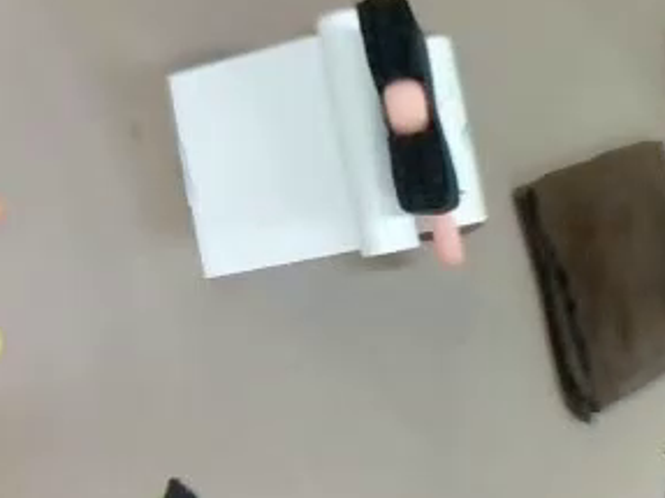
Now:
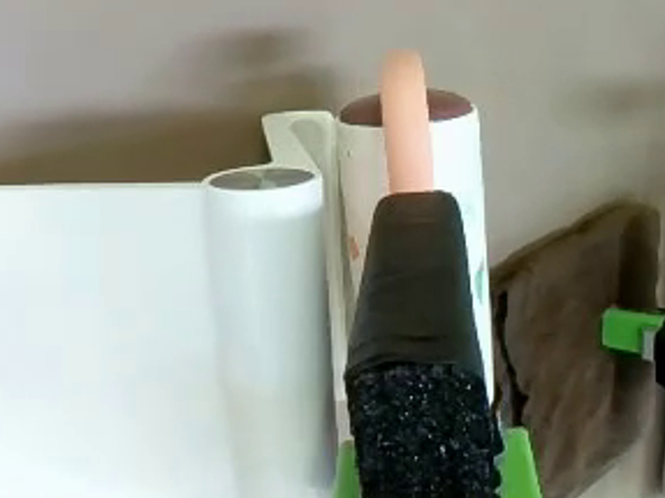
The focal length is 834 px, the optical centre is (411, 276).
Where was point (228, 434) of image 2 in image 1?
[341, 160]
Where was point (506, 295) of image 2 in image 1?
[534, 193]
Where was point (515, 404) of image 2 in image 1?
[559, 279]
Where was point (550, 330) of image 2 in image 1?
[588, 224]
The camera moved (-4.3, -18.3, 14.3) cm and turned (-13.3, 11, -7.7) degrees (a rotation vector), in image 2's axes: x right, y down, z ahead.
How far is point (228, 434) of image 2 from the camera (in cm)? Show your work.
Same point in image 1: (341, 160)
Lens distortion: small
Corrected for the turn = (341, 160) rotated by (13.3, -11, 7.7) degrees = (197, -77)
Disparity in y = -77 - 434 = -511 px
Pixels from centre = -77 - 276 = -353 px
Depth = (focal length · move down - pixels from centre · move ahead) / disparity = (834 · (-18.3) - (-353) · 14.3) / (-511) = (-15262.2 - (-5047.9)) / (-511) = -10214.3 / (-511) = 20.0 cm
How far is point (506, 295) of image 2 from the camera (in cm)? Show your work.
Same point in image 1: (534, 193)
Lens distortion: small
Corrected for the turn = (534, 193) rotated by (13.3, -11, 7.7) degrees = (399, -1)
Disparity in y = -1 - 295 = -296 px
Pixels from centre = -1 - 276 = -277 px
Depth = (focal length · move down - pixels from centre · move ahead) / disparity = (834 · (-18.3) - (-277) · 14.3) / (-296) = (-15262.2 - (-3961.1)) / (-296) = -11301.1 / (-296) = 38.2 cm
